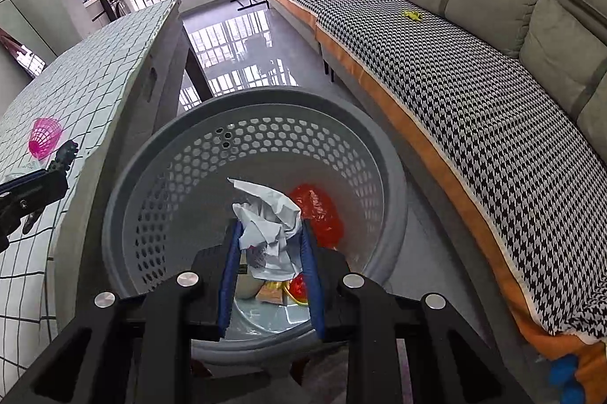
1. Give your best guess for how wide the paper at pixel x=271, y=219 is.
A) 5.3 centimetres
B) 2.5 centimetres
B) 2.5 centimetres
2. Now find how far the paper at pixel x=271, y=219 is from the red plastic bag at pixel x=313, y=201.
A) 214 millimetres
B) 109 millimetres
A) 214 millimetres
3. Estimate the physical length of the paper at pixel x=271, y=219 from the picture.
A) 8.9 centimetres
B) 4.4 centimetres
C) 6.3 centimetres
B) 4.4 centimetres
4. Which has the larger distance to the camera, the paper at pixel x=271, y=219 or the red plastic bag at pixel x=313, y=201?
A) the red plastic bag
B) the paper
A) the red plastic bag
